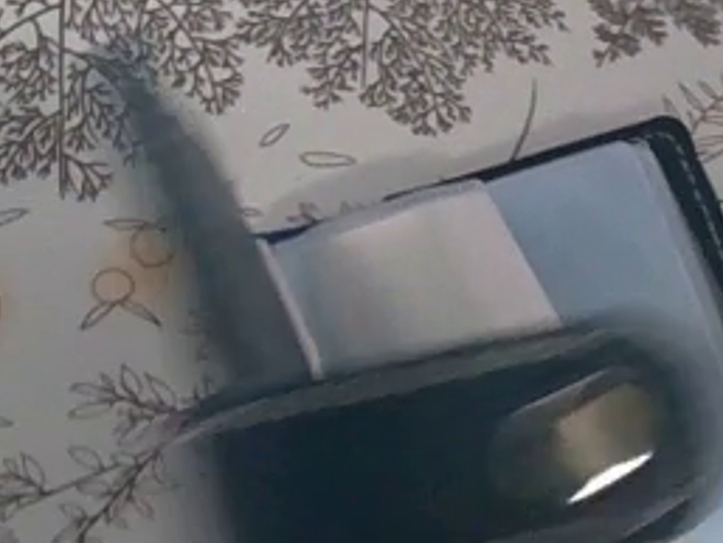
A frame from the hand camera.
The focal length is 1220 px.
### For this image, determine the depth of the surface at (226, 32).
22.2 cm

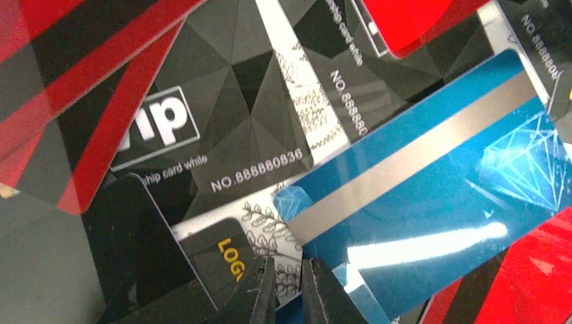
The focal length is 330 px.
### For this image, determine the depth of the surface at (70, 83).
8.4 cm

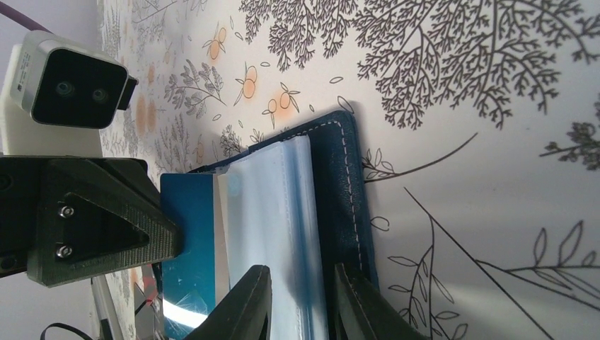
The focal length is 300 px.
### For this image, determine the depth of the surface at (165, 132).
24.5 cm

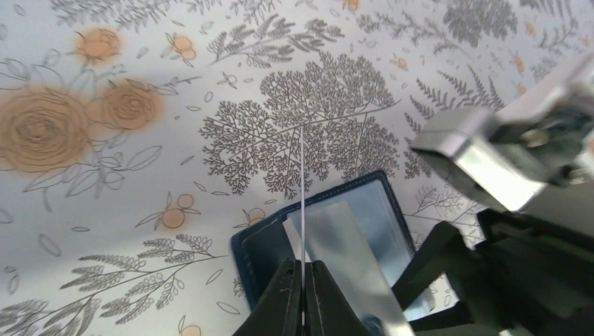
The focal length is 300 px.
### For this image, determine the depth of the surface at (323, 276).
7.8 cm

